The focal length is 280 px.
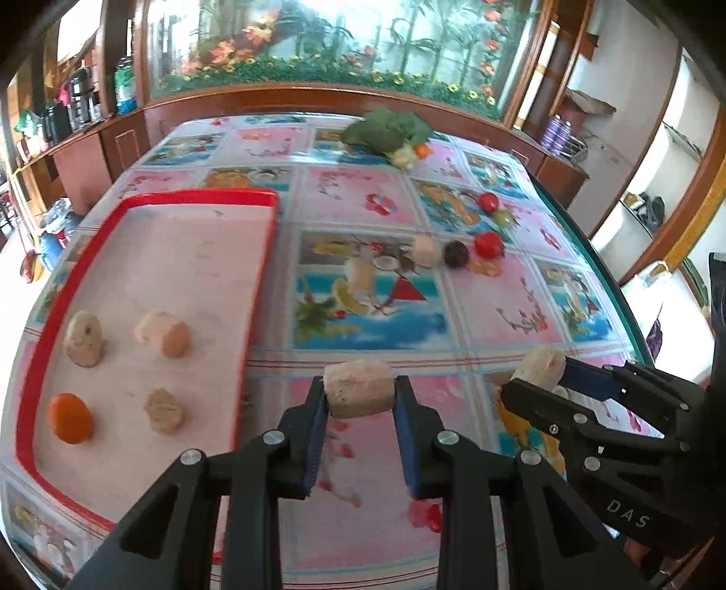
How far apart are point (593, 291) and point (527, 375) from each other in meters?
0.32

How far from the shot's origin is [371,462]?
0.499 ft

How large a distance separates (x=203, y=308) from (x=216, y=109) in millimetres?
1212

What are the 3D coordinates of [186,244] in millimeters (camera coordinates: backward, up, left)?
(-224, 65, 164)

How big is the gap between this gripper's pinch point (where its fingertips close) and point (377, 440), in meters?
0.06

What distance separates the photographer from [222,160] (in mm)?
331

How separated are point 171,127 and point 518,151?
1705 mm

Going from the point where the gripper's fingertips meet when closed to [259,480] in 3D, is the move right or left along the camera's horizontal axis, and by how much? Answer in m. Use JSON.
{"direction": "left", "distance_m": 0.025}

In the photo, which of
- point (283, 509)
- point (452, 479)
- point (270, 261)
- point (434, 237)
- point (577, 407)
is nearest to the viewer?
point (452, 479)

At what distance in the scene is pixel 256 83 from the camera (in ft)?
2.70

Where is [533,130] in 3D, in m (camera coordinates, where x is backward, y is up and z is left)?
(-1.078, 1.019, -0.973)

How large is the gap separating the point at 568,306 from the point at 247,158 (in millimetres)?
481

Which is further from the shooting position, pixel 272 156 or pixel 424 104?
pixel 424 104

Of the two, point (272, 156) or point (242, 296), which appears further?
point (272, 156)

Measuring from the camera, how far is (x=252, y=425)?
5.99 inches

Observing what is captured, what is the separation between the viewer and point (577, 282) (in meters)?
0.31

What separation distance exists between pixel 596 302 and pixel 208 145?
2.152 feet

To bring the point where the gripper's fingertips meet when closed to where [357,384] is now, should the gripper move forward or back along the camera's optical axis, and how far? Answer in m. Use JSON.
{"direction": "back", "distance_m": 0.023}

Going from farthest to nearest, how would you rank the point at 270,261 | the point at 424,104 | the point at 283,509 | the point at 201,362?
the point at 424,104 → the point at 270,261 → the point at 201,362 → the point at 283,509

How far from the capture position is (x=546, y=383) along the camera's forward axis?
12.4cm

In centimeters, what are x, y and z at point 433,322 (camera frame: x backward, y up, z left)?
(-22.2, -0.8, -6.0)

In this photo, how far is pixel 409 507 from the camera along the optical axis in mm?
137

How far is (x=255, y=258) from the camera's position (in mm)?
226

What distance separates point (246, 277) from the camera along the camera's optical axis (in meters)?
0.21

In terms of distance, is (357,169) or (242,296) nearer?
(242,296)

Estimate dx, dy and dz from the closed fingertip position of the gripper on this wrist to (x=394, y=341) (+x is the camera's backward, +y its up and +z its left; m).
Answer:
(-0.075, 0.013, -0.026)

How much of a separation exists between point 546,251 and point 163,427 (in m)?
0.47
